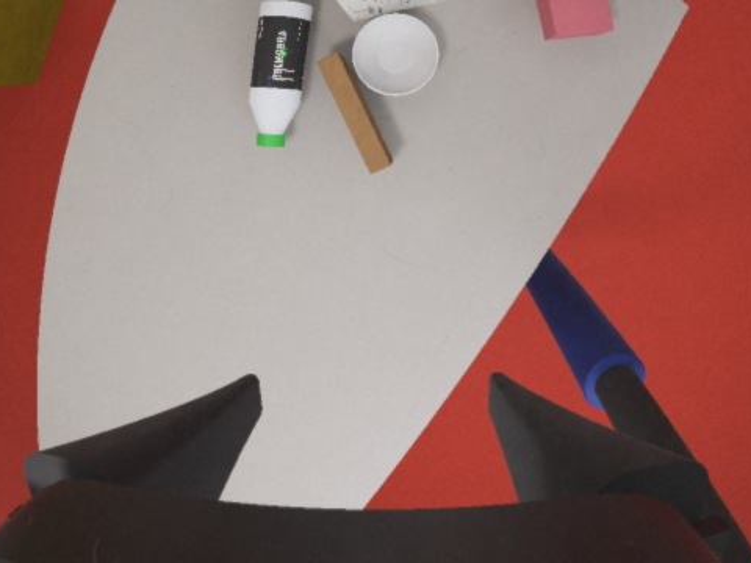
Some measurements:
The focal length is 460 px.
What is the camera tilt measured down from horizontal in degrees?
68
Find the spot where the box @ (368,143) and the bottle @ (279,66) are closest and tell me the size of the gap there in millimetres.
17
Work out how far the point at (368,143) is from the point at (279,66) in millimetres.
115
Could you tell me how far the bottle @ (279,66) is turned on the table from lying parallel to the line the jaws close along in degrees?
81
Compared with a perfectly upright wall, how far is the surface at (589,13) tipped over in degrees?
90
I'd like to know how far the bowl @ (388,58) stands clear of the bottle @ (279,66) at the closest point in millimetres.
47
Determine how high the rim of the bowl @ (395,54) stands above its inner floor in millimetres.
25
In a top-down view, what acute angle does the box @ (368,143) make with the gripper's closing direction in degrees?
66
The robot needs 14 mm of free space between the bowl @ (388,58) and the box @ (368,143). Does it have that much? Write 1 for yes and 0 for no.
0
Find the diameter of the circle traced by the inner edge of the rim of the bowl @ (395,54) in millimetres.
80
